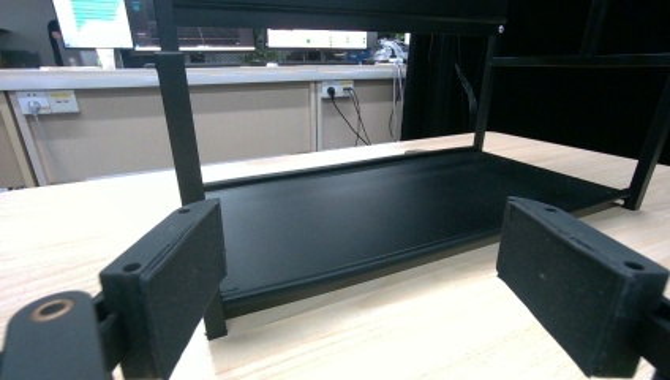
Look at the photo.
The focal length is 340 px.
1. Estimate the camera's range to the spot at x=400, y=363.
around 181 mm
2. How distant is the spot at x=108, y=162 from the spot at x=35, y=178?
around 245 mm
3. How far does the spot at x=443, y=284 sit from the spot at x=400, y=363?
around 85 mm
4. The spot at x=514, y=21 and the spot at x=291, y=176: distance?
around 1184 mm
